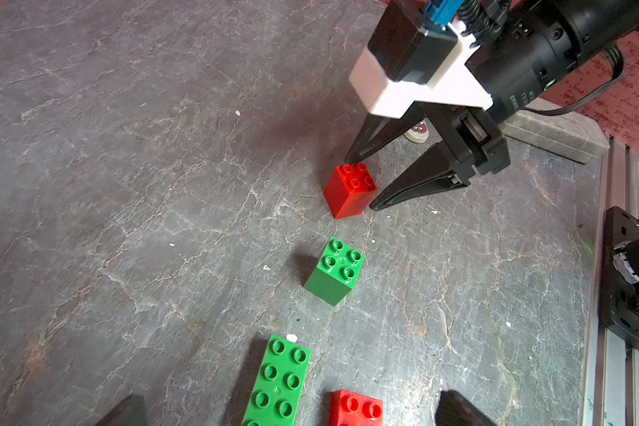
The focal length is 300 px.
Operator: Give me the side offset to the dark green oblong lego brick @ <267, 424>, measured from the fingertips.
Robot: Left: 16 millimeters.
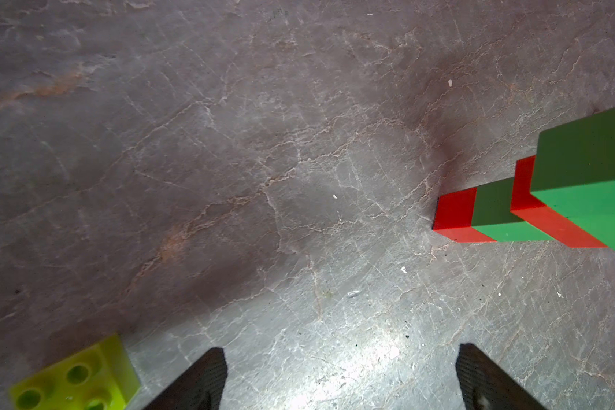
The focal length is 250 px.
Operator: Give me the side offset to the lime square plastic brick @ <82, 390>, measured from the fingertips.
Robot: Left: 116 millimeters.
